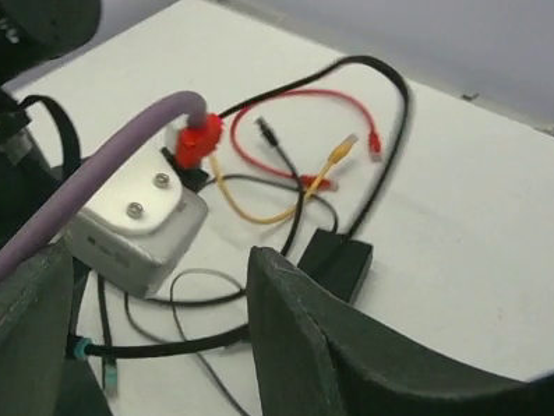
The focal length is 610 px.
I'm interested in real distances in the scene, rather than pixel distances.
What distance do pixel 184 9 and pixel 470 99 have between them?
0.483 m

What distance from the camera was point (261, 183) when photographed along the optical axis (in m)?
0.709

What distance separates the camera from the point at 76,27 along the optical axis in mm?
205

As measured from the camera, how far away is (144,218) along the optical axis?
210mm

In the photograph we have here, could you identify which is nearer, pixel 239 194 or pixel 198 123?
pixel 198 123

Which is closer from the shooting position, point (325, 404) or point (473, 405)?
point (473, 405)

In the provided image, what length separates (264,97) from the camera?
2.717ft

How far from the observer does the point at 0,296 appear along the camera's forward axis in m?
0.097

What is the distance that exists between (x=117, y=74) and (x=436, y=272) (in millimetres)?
524

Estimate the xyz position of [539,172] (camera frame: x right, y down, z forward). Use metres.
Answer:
(0.287, -0.041, 0.733)

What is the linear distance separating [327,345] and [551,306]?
58.0 cm

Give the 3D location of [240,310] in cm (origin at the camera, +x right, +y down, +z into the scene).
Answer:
(-3.7, 9.9, 59.4)

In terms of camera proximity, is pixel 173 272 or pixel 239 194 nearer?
pixel 173 272

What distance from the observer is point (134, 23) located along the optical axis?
1043 millimetres

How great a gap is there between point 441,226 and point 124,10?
2.145ft

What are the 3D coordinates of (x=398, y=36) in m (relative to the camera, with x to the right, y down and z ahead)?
(0.166, -0.240, 0.878)

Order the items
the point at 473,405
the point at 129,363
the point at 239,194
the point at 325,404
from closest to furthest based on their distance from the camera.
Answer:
the point at 473,405 < the point at 325,404 < the point at 129,363 < the point at 239,194

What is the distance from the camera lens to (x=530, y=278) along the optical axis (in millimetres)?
630

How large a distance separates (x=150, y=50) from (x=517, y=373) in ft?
2.162

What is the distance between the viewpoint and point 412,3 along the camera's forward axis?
833mm

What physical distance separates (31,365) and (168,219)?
4.65 inches

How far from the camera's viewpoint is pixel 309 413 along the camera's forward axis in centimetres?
8.7

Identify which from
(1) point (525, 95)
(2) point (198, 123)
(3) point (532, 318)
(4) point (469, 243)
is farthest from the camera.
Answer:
(1) point (525, 95)
